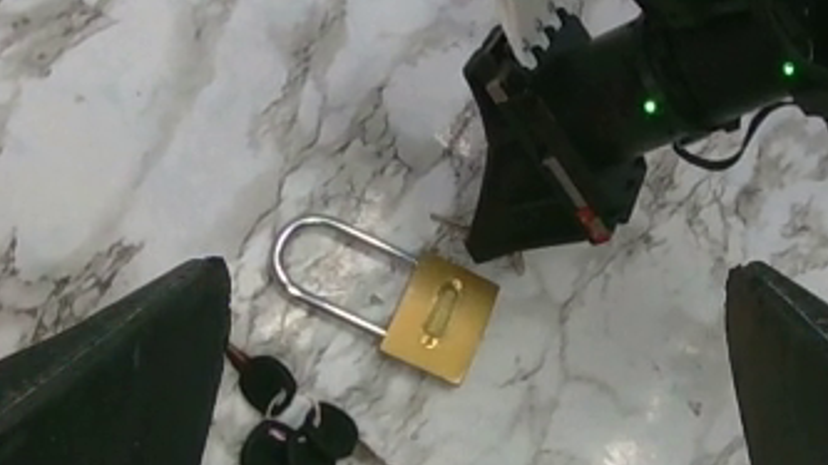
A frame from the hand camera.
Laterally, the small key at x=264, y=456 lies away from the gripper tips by 11.0 cm left.
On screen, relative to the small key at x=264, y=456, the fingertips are higher.
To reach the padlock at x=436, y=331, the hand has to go left.
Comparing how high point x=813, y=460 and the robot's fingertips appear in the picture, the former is lower.
